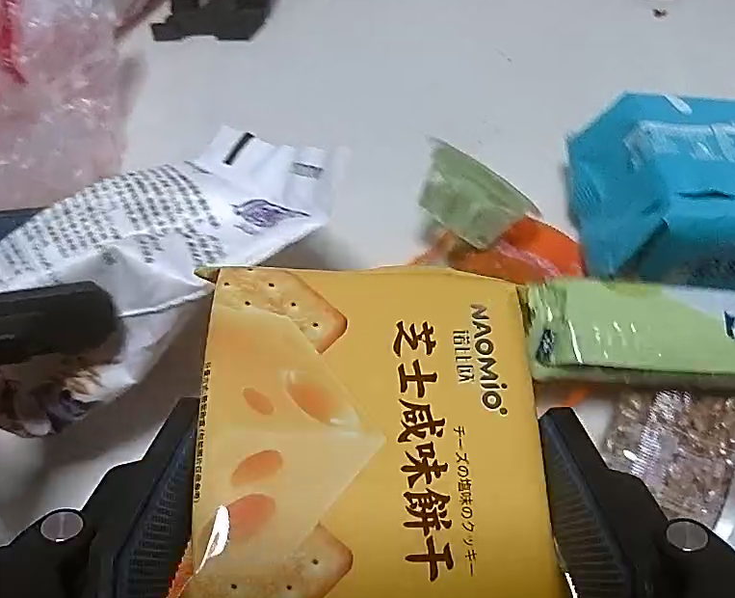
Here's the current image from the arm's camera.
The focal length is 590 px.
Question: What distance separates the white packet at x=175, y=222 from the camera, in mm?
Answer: ~169 mm

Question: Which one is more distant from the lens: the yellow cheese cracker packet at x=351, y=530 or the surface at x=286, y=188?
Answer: the surface at x=286, y=188

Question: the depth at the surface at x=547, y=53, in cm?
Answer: ~28.6 cm

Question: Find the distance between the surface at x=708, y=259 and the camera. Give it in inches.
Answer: ~6.6 in

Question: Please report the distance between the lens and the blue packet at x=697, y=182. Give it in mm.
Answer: ~164 mm

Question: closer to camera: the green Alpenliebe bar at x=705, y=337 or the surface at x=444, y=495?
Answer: the surface at x=444, y=495

